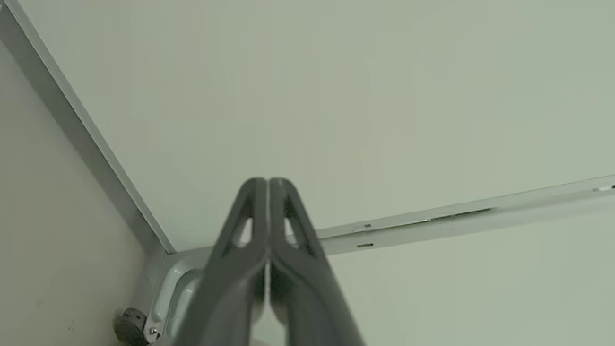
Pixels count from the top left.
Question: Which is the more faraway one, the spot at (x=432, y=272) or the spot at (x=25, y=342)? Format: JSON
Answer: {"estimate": "spot at (x=432, y=272)"}

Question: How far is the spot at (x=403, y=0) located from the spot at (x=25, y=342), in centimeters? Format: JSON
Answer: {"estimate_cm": 68.7}

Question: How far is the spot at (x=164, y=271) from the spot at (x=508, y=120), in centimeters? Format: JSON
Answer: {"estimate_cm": 67.0}

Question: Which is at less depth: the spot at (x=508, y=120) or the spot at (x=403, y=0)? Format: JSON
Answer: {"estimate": "spot at (x=403, y=0)"}

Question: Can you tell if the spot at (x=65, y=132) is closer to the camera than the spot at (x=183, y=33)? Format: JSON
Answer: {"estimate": false}

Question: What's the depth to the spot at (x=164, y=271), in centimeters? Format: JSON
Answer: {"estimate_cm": 85.4}

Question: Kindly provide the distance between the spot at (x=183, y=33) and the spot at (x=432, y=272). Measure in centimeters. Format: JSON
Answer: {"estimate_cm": 67.3}

